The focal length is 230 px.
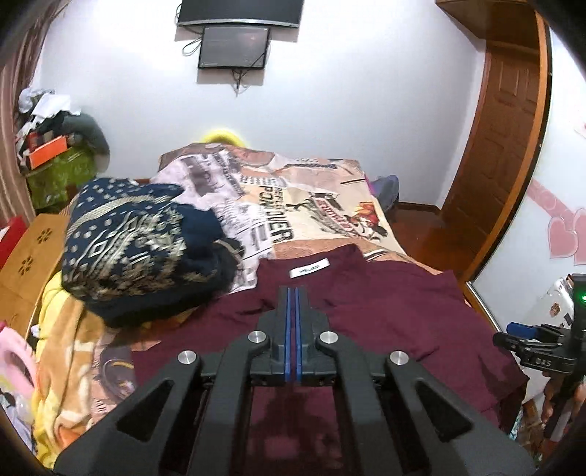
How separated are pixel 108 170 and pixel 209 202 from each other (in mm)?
1381

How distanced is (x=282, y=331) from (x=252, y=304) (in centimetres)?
23.6

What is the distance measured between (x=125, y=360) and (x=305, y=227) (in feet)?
1.377

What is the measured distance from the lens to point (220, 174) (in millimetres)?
629

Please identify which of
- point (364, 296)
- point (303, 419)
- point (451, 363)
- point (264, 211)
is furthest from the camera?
point (264, 211)

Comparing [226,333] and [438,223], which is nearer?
[226,333]

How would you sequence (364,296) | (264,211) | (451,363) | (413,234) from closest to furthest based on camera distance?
(451,363) < (364,296) < (264,211) < (413,234)

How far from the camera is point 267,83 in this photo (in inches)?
45.11

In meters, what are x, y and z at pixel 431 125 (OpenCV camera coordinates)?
(1.164, -0.935, 1.472)

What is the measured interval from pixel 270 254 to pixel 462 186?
2.124 metres

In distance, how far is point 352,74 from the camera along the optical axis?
1172 mm

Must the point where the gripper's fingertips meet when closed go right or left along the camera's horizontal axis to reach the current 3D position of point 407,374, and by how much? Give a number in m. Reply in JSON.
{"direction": "right", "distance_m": 0.036}

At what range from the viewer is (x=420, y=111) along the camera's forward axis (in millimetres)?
1387

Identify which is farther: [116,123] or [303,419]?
[116,123]

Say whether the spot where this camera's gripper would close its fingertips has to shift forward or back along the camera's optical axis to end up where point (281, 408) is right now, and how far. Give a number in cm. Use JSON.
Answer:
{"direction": "forward", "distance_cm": 5.2}

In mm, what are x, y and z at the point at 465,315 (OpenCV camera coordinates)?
(293, 135, 285)

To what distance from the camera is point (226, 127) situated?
50.30 inches

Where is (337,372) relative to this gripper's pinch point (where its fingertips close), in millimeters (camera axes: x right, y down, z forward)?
(14, 9, -69)

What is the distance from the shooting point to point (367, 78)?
1194 mm

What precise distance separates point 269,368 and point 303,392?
0.610 feet

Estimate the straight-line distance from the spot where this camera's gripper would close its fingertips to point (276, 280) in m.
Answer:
0.191

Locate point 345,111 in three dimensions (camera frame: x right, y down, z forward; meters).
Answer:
(0.355, -0.851, 1.342)

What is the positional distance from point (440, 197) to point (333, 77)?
63.77 inches

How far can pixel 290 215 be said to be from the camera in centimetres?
48.9

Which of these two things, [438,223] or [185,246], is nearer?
[185,246]

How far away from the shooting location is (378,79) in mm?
1207

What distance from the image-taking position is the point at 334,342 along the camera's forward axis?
0.239ft
